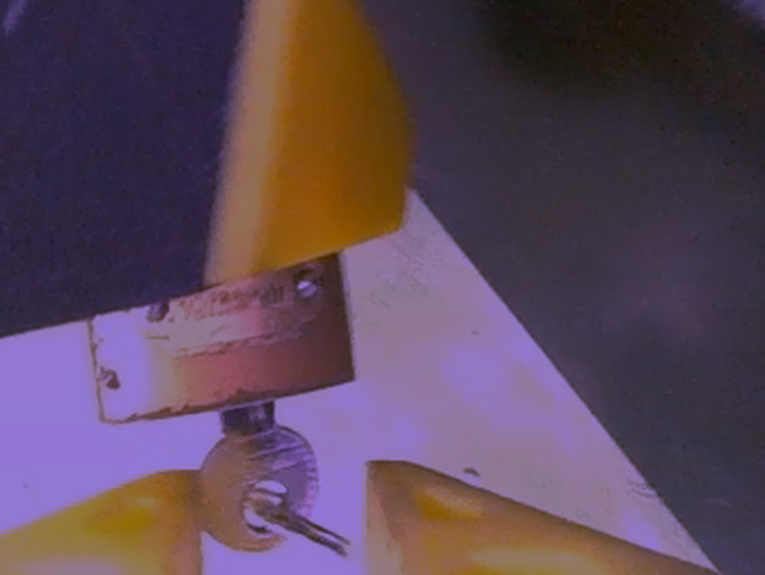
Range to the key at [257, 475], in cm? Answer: 10 centimeters
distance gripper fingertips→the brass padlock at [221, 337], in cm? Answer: 2 centimeters
